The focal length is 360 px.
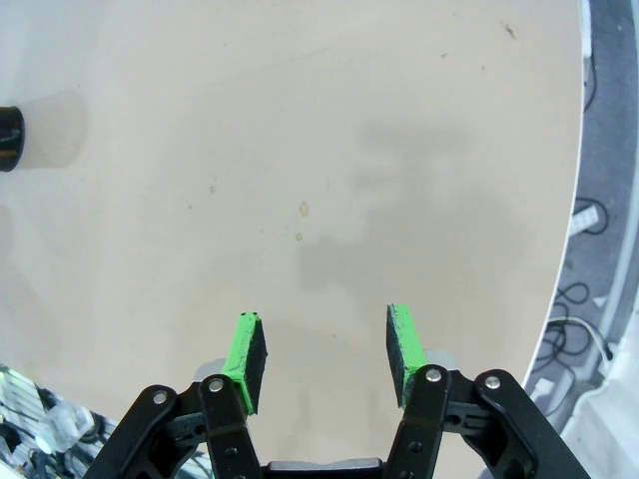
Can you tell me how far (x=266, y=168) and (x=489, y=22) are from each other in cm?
22.5

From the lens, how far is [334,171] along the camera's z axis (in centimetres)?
27.5

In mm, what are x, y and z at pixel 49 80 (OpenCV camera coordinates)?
(-295, -181, 282)

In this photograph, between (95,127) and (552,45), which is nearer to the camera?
(552,45)

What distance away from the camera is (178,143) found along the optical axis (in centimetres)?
28.3

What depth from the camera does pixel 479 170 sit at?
26.2 centimetres

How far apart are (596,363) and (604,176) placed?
73.0cm

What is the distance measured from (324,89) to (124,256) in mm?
238

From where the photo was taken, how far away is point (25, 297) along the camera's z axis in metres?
0.344

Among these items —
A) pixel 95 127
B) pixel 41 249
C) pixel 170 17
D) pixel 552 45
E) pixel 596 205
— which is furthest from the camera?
pixel 596 205

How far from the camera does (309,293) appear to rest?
29.9 centimetres

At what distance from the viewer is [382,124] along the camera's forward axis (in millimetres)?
263

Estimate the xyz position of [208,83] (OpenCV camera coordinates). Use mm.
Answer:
(-93, -136, 269)

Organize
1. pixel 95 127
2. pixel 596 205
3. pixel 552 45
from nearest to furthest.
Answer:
pixel 552 45 < pixel 95 127 < pixel 596 205

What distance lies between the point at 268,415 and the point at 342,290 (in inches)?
6.11

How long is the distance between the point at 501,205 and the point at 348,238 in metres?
0.129

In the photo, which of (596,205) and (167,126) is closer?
(167,126)

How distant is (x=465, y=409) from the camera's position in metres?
0.094

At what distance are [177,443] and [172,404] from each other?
1.5 cm

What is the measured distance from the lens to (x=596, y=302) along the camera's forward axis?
3.373ft

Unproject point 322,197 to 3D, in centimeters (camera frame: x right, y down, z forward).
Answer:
(0.2, -3.9, 28.0)

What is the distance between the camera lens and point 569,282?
40.48 inches
